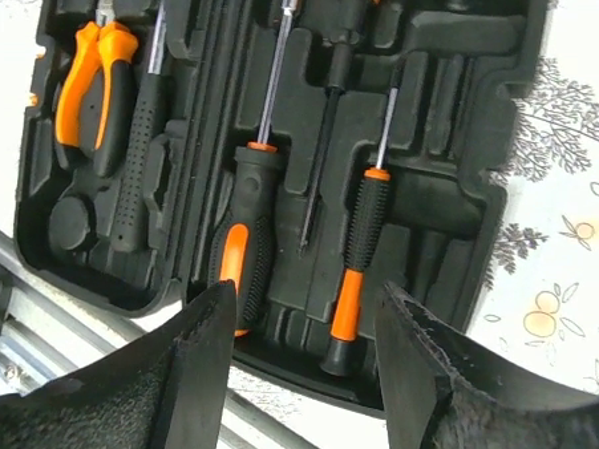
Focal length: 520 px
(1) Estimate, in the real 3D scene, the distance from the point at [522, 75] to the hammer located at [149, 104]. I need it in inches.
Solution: ~7.8 in
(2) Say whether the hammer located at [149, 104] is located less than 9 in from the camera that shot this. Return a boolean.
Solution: false
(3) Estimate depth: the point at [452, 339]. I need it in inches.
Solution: ~3.8 in
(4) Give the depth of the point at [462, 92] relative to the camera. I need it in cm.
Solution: ~21.2 cm
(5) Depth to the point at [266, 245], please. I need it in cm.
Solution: ~25.4 cm
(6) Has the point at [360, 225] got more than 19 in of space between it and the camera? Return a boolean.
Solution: false
